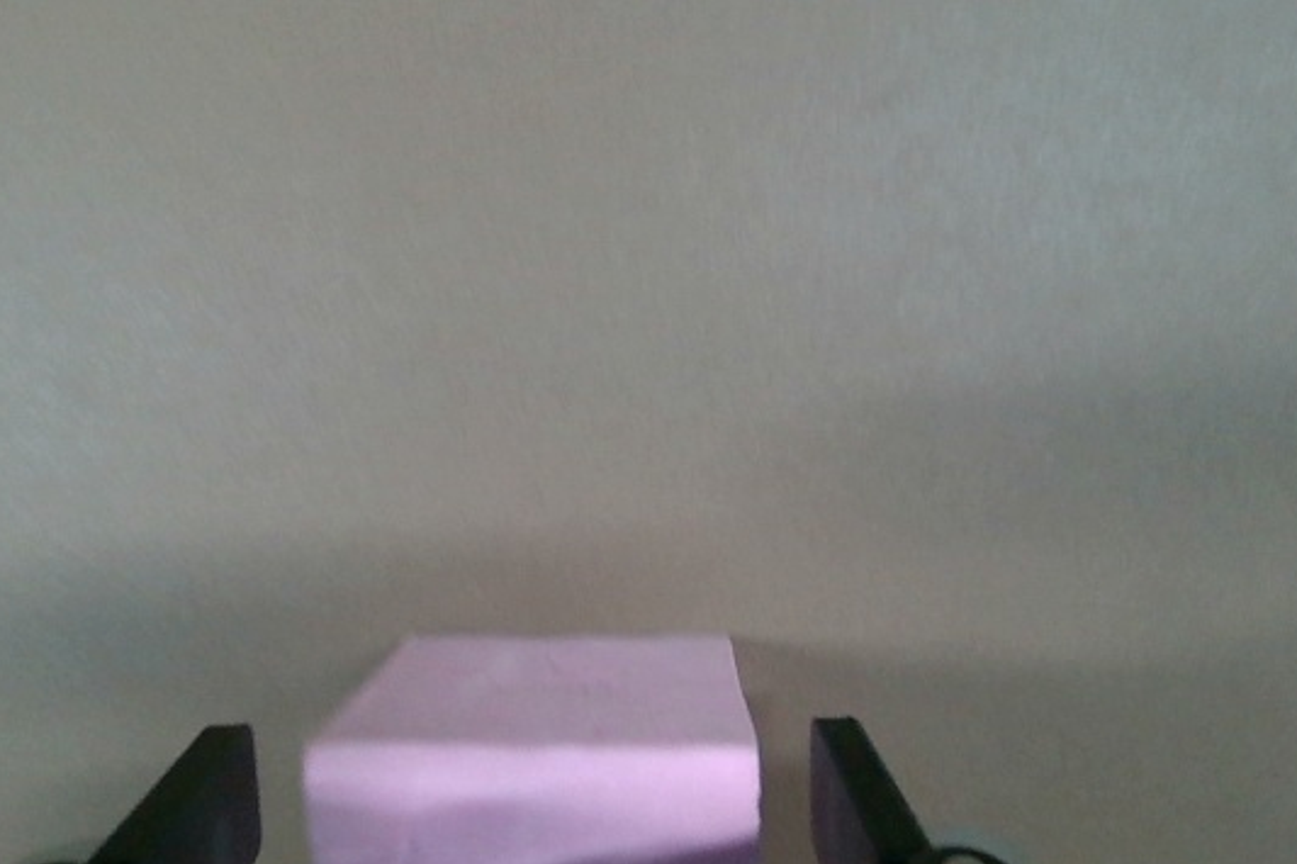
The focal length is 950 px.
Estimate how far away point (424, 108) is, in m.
0.189
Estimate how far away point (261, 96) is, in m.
0.191
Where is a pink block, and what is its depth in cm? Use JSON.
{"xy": [531, 801], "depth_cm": 12.7}
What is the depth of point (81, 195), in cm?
19.3
